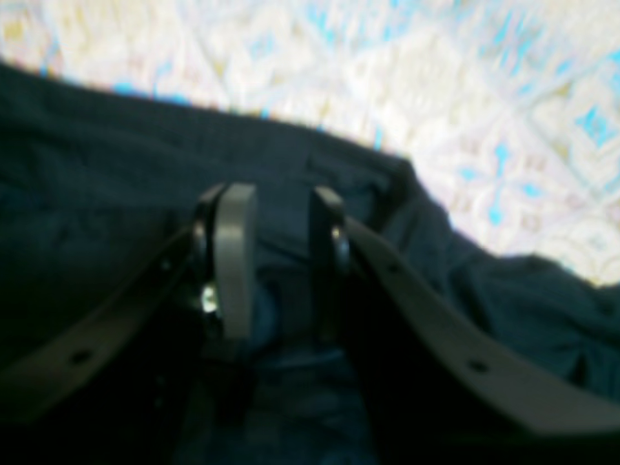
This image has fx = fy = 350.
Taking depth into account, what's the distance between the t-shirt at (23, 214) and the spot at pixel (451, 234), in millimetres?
245 millimetres.
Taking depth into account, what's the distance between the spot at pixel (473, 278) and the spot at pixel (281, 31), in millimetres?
226 millimetres.
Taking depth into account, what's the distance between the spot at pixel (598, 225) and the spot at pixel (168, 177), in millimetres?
271 millimetres.
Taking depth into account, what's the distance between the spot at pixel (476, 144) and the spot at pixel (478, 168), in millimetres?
19 millimetres.
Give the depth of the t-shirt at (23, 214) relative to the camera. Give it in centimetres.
18.3 centimetres.
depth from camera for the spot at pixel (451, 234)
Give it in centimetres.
21.6 centimetres.
